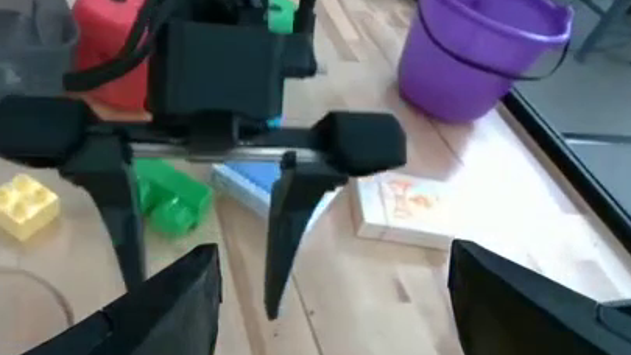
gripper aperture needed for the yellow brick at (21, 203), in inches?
about 1.4 inches
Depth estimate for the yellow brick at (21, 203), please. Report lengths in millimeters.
about 320 millimeters
